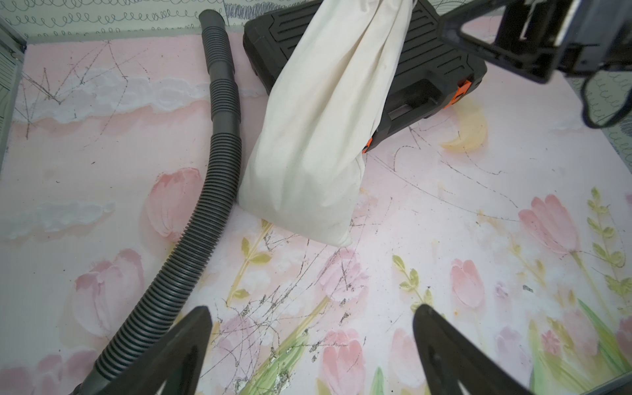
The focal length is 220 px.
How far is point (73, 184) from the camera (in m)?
0.33
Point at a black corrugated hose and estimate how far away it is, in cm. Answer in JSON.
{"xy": [148, 323], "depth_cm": 24.7}
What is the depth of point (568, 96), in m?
0.51
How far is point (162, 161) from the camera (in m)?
0.35
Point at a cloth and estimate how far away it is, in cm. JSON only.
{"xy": [299, 188], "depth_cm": 25.1}
